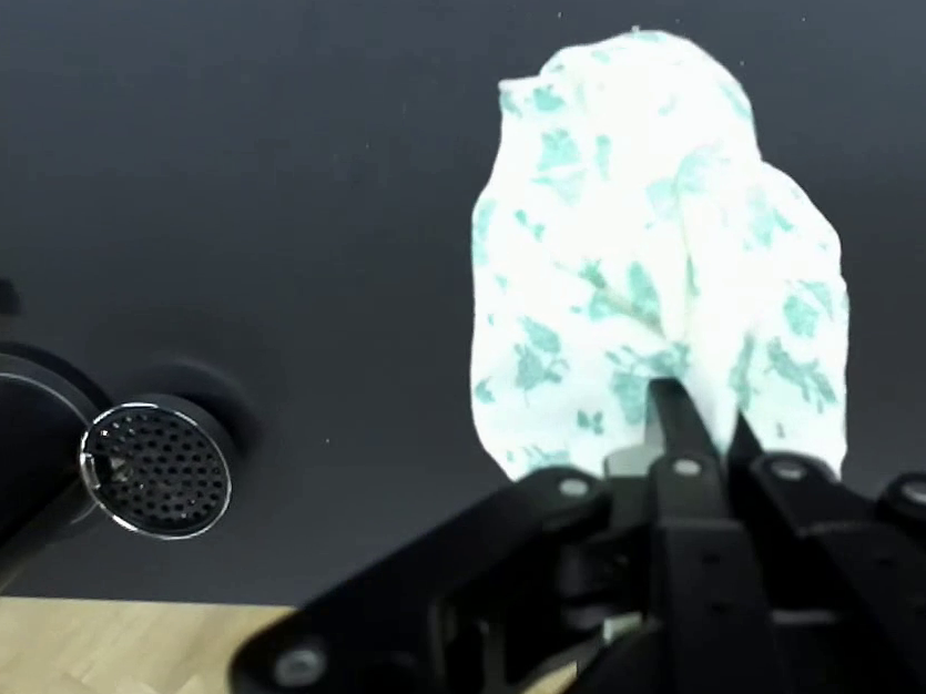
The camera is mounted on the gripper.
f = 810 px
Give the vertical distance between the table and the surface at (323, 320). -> 0 mm.
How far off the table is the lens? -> 435 mm.
